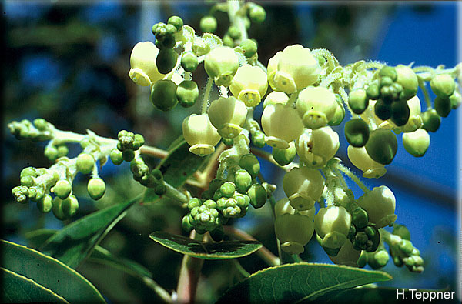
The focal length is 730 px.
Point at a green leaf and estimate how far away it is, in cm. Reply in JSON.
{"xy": [205, 246], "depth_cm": 11.5}
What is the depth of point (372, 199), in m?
0.110
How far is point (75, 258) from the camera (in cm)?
14.4
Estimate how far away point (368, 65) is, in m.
0.107
